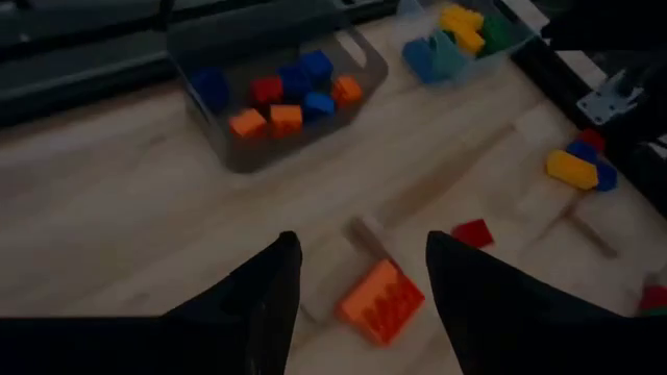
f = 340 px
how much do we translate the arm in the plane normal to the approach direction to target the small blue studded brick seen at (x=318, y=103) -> 3.0 cm to the left, 1.8 cm up
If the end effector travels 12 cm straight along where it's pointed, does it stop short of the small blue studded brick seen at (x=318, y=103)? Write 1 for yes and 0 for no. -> 1
